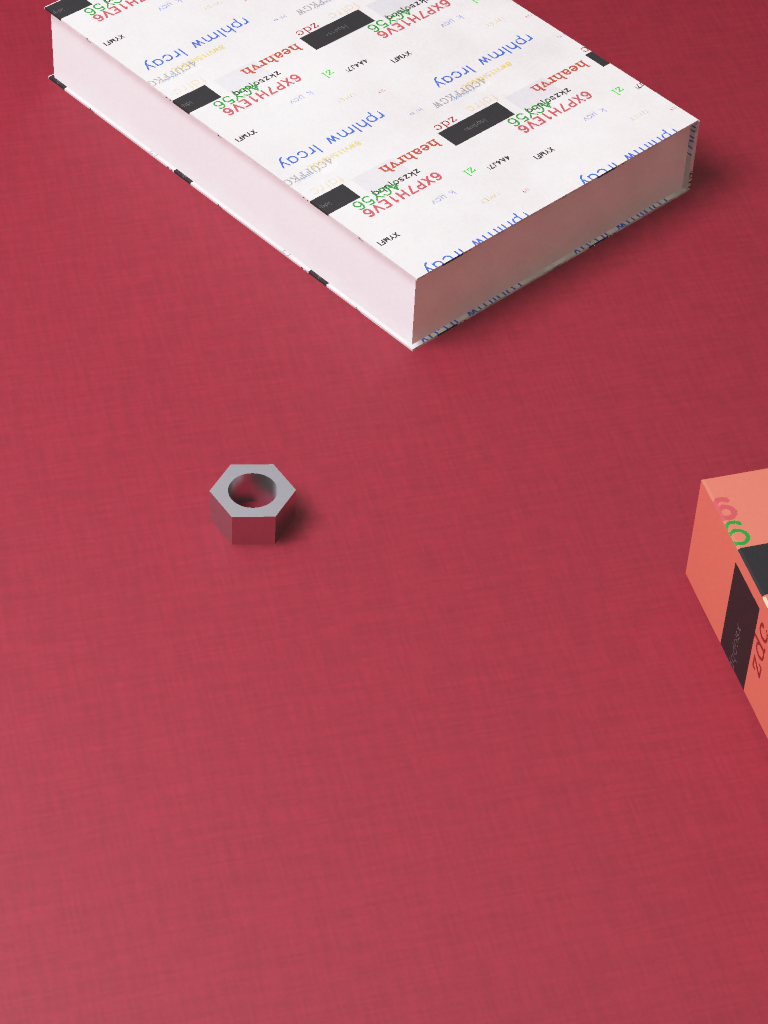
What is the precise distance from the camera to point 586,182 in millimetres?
1039

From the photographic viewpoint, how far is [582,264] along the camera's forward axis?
1060 millimetres

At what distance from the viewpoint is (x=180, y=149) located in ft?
3.548

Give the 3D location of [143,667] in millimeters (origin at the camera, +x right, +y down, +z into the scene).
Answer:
(-79, 51, 905)

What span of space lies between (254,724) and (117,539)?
0.096 meters

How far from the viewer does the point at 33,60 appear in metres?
1.139

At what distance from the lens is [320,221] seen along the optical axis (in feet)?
3.377

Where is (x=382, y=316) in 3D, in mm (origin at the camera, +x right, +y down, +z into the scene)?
(-1, -73, 1027)

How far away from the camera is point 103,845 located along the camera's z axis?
85.2 centimetres

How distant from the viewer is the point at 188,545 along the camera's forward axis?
94.5 cm

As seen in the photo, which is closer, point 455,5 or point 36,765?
point 36,765

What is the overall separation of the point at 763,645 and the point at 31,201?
0.361m

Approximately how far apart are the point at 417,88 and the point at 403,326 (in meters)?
0.113

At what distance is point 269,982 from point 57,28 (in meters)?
0.453

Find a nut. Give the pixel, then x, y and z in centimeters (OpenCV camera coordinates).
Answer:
(256, 489), at (-4.4, -0.8, 95.7)

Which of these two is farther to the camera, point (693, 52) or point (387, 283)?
point (693, 52)

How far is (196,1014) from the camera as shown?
31.85 inches
